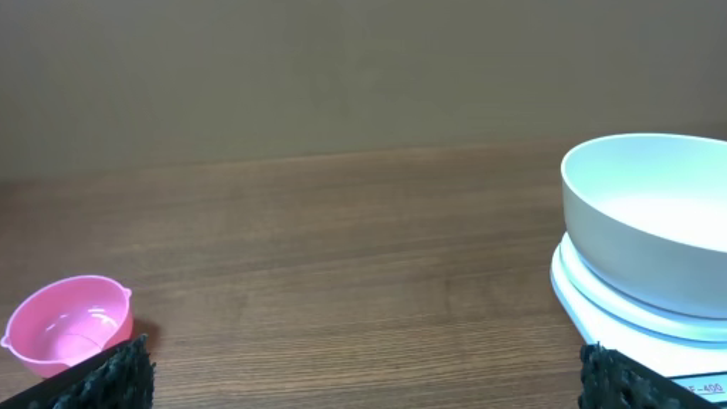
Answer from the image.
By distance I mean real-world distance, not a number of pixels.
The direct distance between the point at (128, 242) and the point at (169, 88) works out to 0.21 meters.
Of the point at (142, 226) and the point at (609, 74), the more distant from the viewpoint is the point at (609, 74).
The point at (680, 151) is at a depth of 0.35 meters.
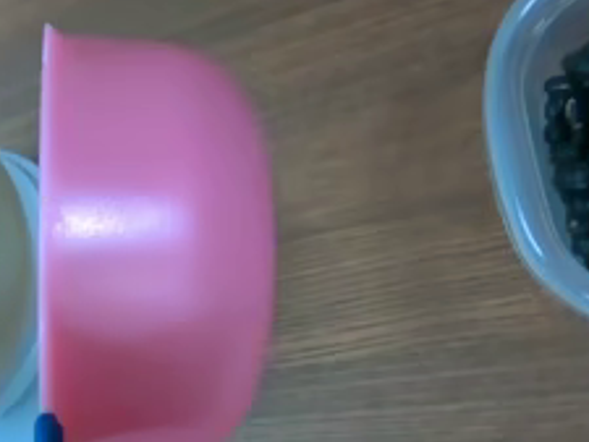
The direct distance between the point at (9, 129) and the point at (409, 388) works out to 0.24 meters.
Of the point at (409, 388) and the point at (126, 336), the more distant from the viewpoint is the point at (409, 388).
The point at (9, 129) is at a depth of 0.43 meters.
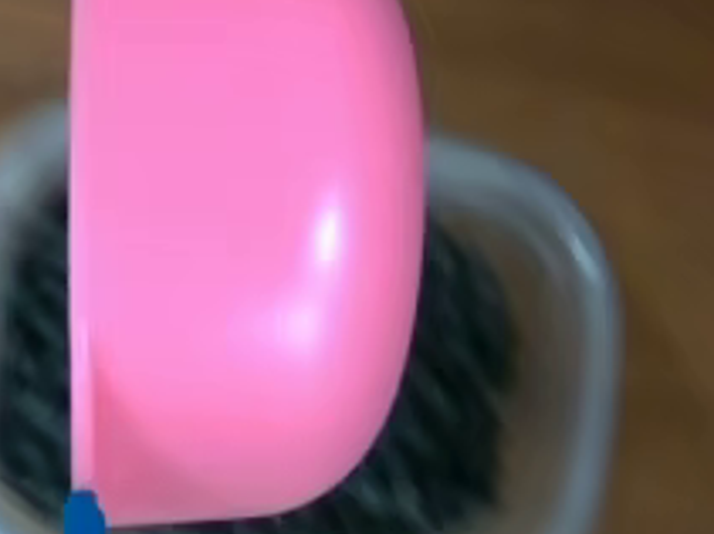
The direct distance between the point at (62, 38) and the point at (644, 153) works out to 0.19 meters.
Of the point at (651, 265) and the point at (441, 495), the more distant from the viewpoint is the point at (651, 265).
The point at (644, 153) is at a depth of 0.38 meters.
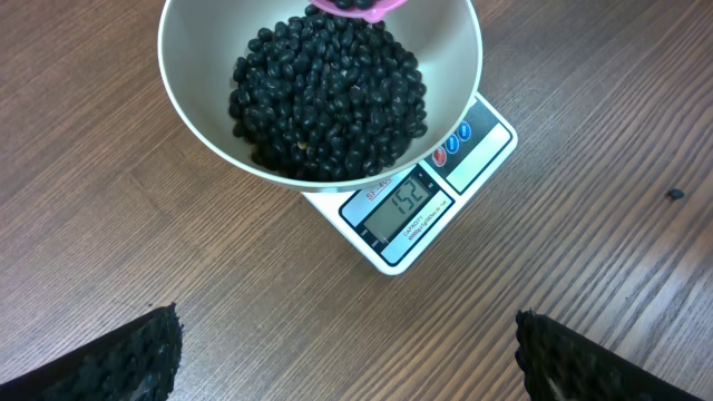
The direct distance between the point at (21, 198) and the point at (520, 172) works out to 0.38 meters.
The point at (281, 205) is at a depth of 0.27 meters.
